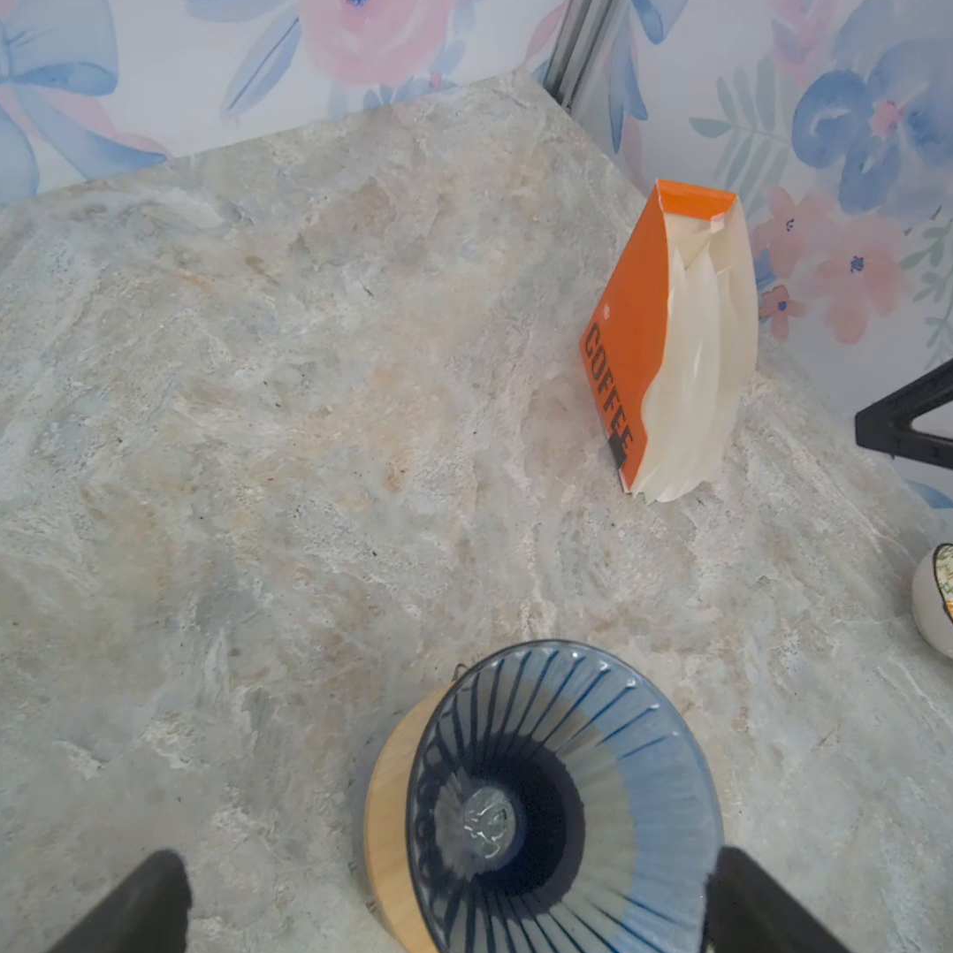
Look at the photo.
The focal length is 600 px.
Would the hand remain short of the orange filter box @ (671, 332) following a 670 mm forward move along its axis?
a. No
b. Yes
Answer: a. No
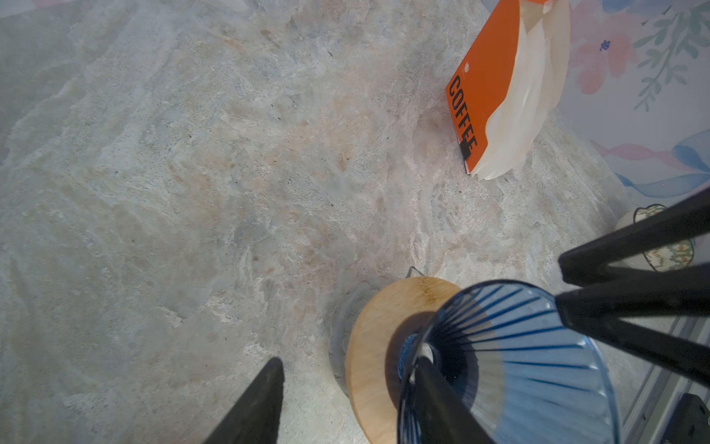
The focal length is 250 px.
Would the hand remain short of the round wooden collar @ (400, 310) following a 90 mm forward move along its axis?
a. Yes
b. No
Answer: b. No
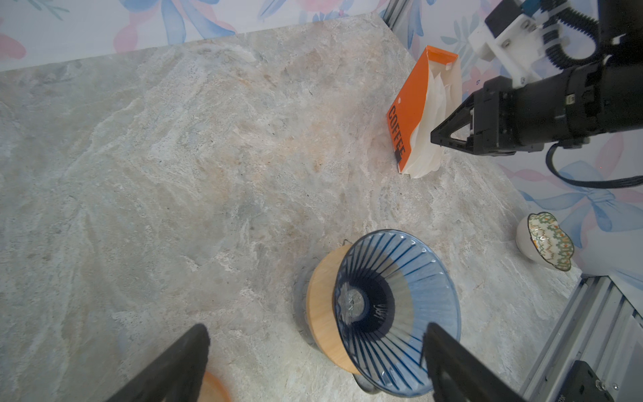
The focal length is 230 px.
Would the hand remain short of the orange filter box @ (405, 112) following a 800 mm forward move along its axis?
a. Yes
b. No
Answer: b. No
